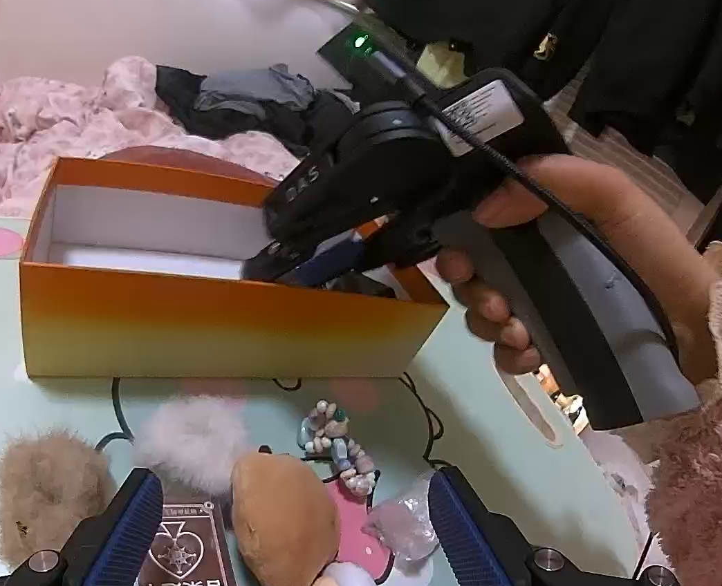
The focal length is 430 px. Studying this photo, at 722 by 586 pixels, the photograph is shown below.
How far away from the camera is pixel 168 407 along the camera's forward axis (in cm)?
15.6

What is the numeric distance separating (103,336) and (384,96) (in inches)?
6.08

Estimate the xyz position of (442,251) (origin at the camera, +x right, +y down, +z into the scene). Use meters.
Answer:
(0.033, -0.017, 0.171)

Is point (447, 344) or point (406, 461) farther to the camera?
point (447, 344)

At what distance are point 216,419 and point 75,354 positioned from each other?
72 millimetres

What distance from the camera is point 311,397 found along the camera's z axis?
0.784 ft

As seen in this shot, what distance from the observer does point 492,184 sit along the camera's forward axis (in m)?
0.15

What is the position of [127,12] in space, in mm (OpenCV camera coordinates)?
(-629, -877, 926)

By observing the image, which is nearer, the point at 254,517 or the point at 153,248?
the point at 254,517

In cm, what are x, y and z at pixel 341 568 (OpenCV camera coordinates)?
(-0.4, 10.0, 13.2)

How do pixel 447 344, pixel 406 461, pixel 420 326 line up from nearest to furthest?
pixel 406 461 → pixel 420 326 → pixel 447 344

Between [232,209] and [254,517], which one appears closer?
[254,517]

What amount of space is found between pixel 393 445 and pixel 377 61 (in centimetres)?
20.4

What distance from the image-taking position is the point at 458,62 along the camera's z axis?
99.2 centimetres

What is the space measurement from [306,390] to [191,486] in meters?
0.11

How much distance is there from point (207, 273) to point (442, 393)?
0.19 m

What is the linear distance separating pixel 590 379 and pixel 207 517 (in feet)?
0.48

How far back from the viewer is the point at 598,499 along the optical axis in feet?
0.98

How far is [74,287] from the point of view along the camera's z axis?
0.14 m

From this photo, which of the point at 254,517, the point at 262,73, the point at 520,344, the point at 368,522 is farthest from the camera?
the point at 262,73

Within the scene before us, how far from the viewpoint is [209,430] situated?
0.16 meters

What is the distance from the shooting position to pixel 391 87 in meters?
0.16

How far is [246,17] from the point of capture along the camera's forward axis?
1.11 metres
